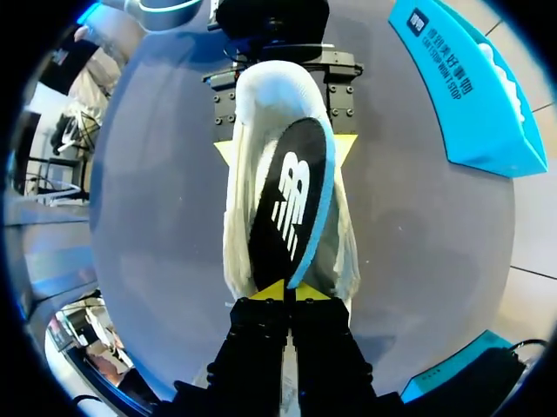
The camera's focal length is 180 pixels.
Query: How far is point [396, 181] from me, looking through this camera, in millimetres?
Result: Looks like 188 mm.
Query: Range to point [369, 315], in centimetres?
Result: Point [369, 315] sits about 19.0 cm away.
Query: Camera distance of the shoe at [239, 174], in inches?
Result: Its depth is about 4.2 in.
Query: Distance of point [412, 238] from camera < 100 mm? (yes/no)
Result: No.
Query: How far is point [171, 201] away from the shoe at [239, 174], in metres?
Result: approx 0.145 m
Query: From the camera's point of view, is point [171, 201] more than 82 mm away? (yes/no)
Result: Yes.
